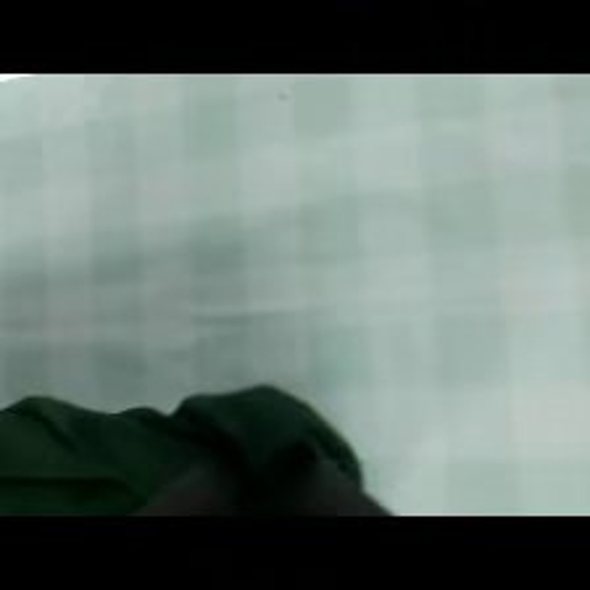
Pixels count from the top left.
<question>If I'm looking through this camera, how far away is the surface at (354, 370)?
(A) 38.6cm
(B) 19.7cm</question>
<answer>A</answer>
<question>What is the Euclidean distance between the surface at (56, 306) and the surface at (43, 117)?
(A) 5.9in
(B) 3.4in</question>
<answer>A</answer>
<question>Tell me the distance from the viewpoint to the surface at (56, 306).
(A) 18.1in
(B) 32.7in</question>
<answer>A</answer>
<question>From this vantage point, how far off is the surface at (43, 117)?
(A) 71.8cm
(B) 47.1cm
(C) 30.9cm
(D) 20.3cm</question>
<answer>B</answer>
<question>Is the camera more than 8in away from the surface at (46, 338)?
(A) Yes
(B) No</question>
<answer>A</answer>
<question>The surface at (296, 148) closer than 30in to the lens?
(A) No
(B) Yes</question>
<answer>B</answer>
